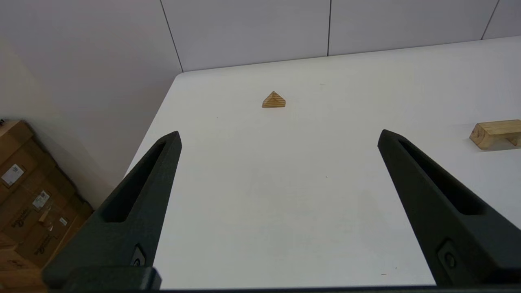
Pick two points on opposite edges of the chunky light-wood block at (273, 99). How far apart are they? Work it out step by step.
Actual size ≈ 4.0 cm
Endpoints: (264, 99), (284, 99)
Size in the image = 284 − 264 = 20 px
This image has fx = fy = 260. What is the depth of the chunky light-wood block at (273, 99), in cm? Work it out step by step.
Distance = focal length × actual size / size in the image = 260 × 4.0 / 20 = 52.0 cm
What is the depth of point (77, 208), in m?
1.16
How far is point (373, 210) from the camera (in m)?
0.34
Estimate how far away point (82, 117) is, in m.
0.83
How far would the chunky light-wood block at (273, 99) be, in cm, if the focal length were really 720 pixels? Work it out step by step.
Distance = focal length × actual size / size in the image = 720 × 4.0 / 20 = 144.0 cm
